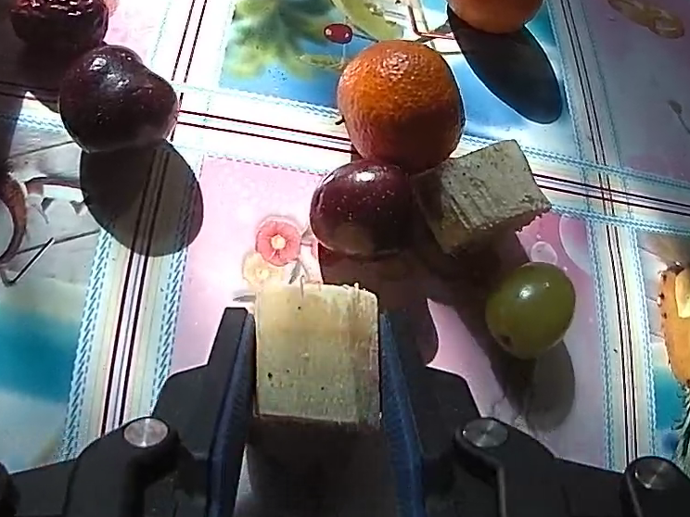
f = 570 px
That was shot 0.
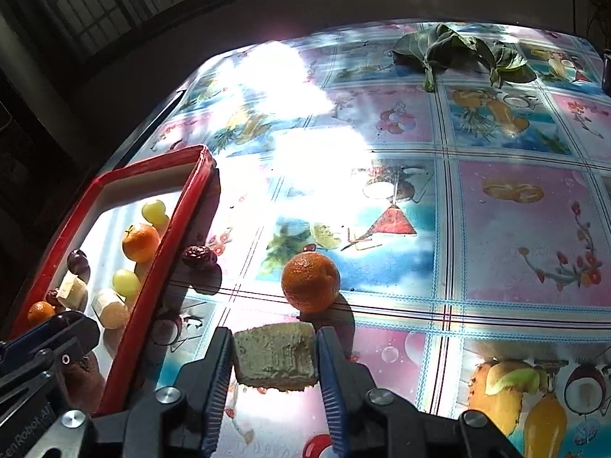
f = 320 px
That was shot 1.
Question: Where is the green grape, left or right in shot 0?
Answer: right

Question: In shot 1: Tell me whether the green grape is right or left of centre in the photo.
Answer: left

